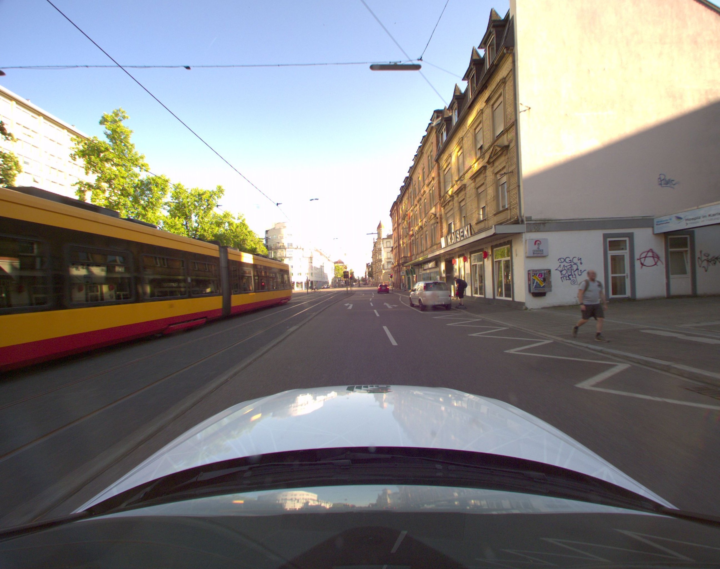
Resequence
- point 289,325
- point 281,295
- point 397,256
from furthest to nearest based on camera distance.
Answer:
point 397,256 > point 281,295 > point 289,325

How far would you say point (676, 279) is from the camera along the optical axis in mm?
12680

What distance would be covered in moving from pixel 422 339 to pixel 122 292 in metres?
9.44

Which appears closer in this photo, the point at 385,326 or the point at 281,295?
the point at 385,326

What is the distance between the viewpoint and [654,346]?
18.3ft

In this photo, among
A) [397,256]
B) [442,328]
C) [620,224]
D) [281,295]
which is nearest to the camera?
[442,328]

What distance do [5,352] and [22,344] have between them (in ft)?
0.75

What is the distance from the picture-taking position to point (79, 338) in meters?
5.53

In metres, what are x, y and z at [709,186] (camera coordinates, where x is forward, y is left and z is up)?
(12.72, -16.25, 4.52)

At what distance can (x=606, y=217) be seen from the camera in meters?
12.5

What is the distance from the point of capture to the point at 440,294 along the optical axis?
1437 cm

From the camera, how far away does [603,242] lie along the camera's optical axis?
41.3ft

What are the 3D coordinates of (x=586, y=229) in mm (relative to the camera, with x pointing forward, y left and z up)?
(12582, -10334, 2482)

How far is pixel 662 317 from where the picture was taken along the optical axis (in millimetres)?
8402

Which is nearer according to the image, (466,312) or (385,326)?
(385,326)

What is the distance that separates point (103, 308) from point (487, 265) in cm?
1673

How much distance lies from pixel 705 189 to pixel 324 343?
19.0m

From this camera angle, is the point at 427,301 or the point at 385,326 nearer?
the point at 385,326

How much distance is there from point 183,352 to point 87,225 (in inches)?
132

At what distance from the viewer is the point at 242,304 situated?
13334 mm

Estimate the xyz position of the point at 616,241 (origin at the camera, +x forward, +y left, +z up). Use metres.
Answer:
(13.41, -12.52, 2.06)

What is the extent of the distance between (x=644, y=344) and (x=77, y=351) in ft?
39.4

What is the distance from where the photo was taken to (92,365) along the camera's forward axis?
5.45 m
